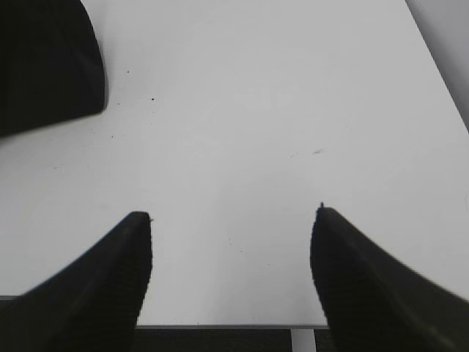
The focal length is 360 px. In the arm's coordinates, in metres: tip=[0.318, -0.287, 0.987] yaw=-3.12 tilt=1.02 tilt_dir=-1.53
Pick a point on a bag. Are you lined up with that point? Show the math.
Bag: at (45, 59)
Going straight down, the gripper lands at: (237, 340)
Error right in the image ≈ -0.197 m
Error up in the image ≈ 0.262 m
Image right, in the arm's axes = (cos(yaw), sin(yaw)) = (cos(-3.12), sin(-3.12)) = (-1.000, -0.022)
Image up, in the arm's axes = (-sin(yaw), cos(yaw)) = (0.022, -1.000)
Move = error right × image right + error up × image up = -0.197 × (-1.000, -0.022) + 0.262 × (0.022, -1.000) = (0.203, -0.258) m
Target = tip + move = (0.318, -0.287) + (0.203, -0.258) = (0.521, -0.545) m
Distance to move = √(0.203² + (-0.258)²) = 0.328 m
Lined up (within 0.02 m)? 0.328 ≥ 0.02, so no
